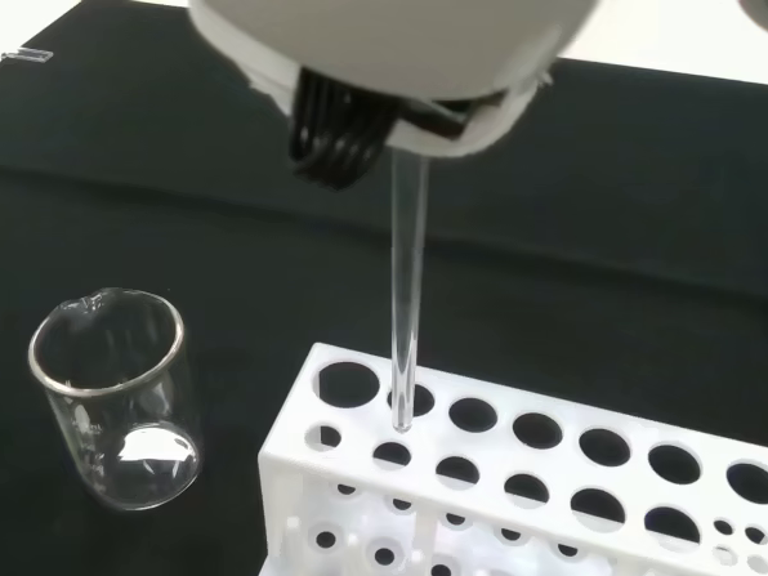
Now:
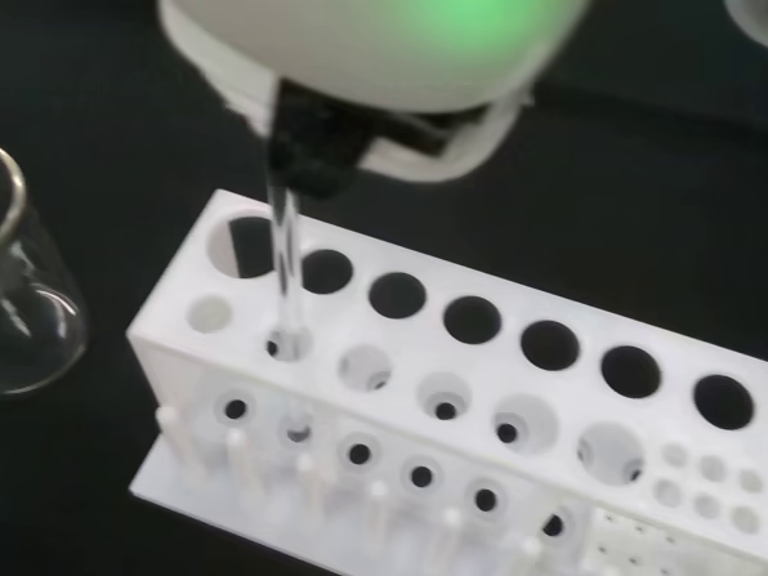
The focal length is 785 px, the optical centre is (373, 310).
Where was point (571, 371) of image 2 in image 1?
[626, 466]
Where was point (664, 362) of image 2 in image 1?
[699, 455]
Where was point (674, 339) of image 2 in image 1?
[703, 437]
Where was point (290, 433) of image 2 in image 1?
[377, 557]
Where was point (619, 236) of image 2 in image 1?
[637, 378]
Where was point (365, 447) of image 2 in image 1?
[445, 567]
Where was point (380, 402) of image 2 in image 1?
[476, 497]
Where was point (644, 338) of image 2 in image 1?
[679, 438]
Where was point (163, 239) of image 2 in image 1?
[251, 397]
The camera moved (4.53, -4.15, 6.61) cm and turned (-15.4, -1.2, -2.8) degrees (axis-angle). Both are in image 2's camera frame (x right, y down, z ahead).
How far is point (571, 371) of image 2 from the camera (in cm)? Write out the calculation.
Same point in image 1: (626, 466)
Lens distortion: small
Without the rotation = (626, 466) rotated by (15.4, 1.2, 2.8) degrees = (637, 266)
Disparity in y = 266 - 371 = -105 px
Pixels from centre = 266 - 310 = -44 px
Depth = (focal length * move down - pixels from centre * move ahead) / disparity = (785 * (-4.15) - (-44) * 6.61) / (-105) = (-3257.75 - (-290.84)) / (-105) = -2966.91 / (-105) = 28.3 cm
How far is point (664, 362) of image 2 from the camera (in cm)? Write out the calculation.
Same point in image 1: (699, 455)
Lens distortion: small
Without the rotation = (699, 455) rotated by (15.4, 1.2, 2.8) degrees = (711, 259)
Disparity in y = 259 - 362 = -103 px
Pixels from centre = 259 - 310 = -51 px
Depth = (focal length * move down - pixels from centre * move ahead) / disparity = (785 * (-4.15) - (-51) * 6.61) / (-103) = (-3257.75 - (-337.11)) / (-103) = -2920.64 / (-103) = 28.4 cm
